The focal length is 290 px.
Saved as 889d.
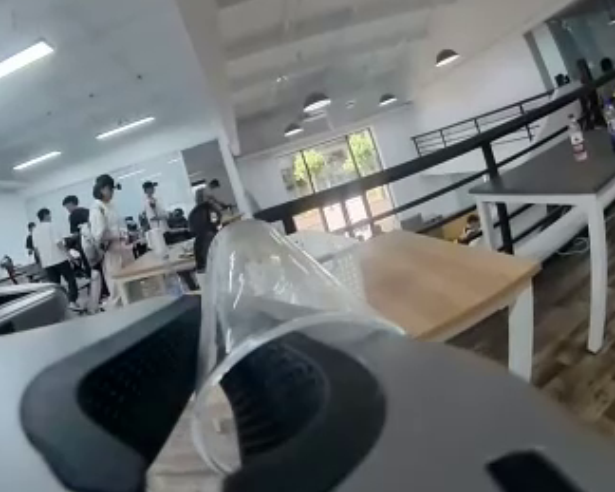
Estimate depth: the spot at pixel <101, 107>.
4.2 m.
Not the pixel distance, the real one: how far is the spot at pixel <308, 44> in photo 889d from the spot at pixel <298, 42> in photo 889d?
0.3 m.
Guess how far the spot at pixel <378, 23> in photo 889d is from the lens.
5.0 m.
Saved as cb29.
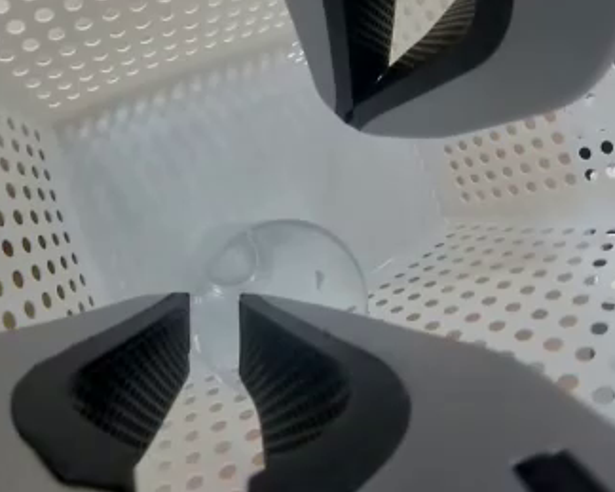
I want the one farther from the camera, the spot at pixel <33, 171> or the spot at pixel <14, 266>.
The spot at pixel <33, 171>.
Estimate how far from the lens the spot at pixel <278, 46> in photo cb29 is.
0.2 m.
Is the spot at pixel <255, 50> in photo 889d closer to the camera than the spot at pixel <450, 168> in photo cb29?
Nope.
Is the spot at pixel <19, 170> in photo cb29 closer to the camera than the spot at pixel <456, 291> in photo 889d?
Yep.
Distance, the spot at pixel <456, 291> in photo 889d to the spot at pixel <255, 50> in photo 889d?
5.1 m.
